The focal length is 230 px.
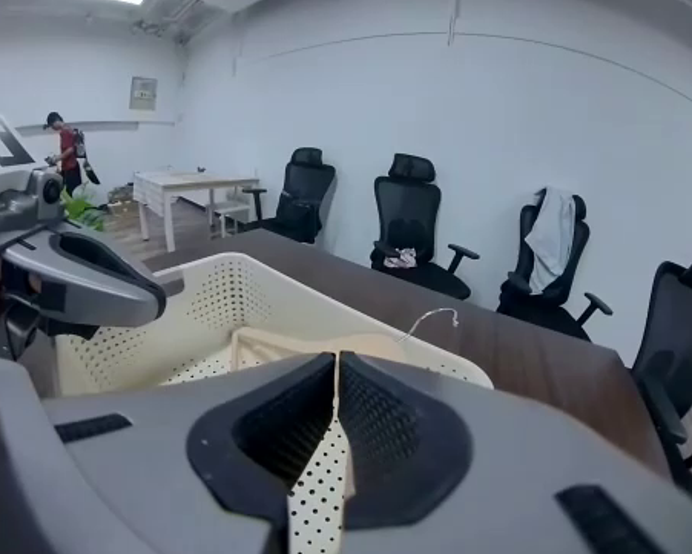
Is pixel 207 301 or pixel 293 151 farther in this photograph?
pixel 293 151

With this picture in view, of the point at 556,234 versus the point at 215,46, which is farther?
the point at 215,46

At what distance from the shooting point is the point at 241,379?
8.4 cm

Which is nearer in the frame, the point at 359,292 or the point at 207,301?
the point at 207,301

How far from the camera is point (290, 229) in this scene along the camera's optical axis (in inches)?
73.92

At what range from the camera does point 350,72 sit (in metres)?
1.513

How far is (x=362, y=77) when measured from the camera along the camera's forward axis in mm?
1487

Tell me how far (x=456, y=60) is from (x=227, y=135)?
2.722m

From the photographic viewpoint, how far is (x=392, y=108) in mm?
1486

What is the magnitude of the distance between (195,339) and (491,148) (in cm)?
179.9

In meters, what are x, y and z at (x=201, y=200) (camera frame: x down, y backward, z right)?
(-1.172, -3.208, -2.323)

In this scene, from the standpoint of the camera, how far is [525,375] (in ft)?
1.170

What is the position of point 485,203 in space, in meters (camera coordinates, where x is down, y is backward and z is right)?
(-0.484, -1.410, 0.972)

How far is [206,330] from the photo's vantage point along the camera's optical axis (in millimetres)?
317

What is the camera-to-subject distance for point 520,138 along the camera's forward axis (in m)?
1.134

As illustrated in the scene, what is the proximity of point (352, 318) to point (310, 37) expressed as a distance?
2.673 meters

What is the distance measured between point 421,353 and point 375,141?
185.7cm

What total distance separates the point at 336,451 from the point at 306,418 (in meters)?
0.206

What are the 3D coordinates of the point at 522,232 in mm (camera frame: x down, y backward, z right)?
(-241, -1216, 1091)

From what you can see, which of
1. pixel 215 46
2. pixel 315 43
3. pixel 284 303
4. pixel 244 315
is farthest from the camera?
pixel 215 46

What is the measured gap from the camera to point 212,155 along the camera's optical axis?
2.749 meters

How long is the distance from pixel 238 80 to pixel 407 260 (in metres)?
2.930

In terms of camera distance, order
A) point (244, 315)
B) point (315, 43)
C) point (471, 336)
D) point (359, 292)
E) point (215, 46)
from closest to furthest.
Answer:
point (244, 315) < point (471, 336) < point (359, 292) < point (315, 43) < point (215, 46)
